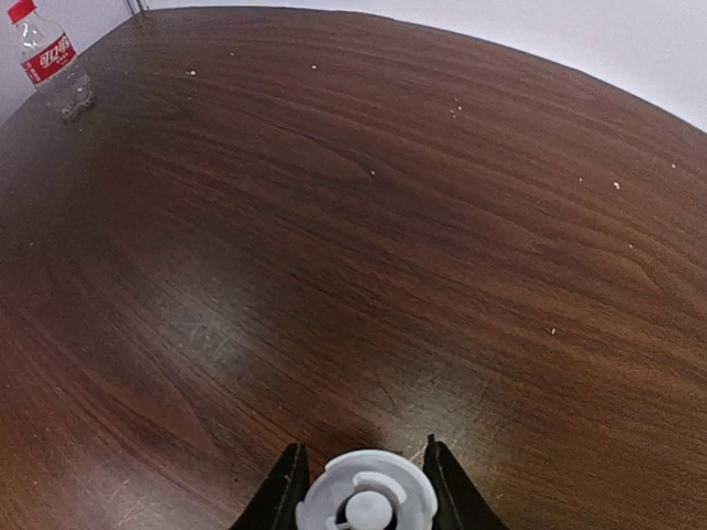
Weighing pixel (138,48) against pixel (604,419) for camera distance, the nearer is pixel (604,419).
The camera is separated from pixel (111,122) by thirty-one centimetres.
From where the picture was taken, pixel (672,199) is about twenty-two centimetres away.
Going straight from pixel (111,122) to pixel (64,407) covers twenty-nine centimetres.
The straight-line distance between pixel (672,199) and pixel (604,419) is nineteen centimetres.
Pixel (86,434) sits sixteen centimetres from the camera.
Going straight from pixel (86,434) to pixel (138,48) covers fifty centimetres.
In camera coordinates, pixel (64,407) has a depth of seventeen centimetres.
